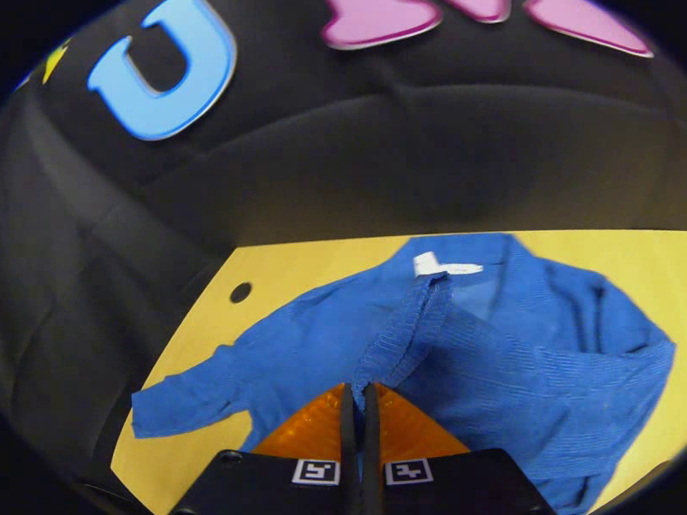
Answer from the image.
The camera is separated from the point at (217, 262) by 606 mm.
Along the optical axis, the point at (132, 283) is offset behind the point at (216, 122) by 301 mm.
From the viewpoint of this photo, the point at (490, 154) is 259 mm away.
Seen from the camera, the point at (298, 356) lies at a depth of 325 mm.
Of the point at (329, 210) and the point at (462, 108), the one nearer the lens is the point at (462, 108).
